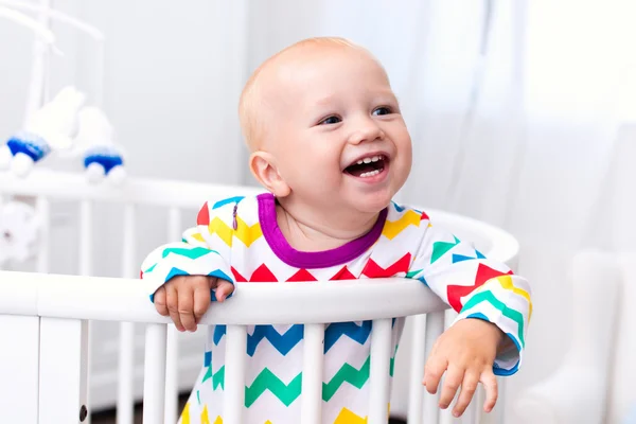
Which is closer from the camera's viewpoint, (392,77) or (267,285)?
(267,285)

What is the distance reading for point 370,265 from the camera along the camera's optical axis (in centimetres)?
85

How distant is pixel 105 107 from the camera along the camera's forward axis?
1.78m

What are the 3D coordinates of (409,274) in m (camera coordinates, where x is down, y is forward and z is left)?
(0.06, 0.86, -0.09)

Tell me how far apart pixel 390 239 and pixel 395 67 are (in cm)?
83

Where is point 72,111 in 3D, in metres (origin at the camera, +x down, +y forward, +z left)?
(-0.15, 1.24, 0.36)

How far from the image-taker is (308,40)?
86 centimetres

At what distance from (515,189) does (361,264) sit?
2.08 ft

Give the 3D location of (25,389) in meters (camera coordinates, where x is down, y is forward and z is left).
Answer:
(0.15, 0.70, 0.24)

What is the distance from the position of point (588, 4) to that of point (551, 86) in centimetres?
14

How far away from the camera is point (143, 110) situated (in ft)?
6.05

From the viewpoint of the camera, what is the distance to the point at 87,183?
4.45 ft

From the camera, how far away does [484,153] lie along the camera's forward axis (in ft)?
4.86

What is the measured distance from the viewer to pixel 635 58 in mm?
1216

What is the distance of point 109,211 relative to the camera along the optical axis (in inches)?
71.0

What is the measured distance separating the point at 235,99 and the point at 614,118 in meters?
1.01

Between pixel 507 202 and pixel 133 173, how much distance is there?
0.84 meters

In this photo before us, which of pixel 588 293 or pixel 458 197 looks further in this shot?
pixel 458 197

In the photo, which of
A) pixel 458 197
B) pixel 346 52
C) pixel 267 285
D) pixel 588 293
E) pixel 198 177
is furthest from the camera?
pixel 198 177

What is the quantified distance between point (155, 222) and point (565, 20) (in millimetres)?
999

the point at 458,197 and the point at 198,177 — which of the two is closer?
the point at 458,197

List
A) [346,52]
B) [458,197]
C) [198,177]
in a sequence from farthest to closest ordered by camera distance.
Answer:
1. [198,177]
2. [458,197]
3. [346,52]

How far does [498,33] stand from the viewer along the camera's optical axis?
1.42 meters
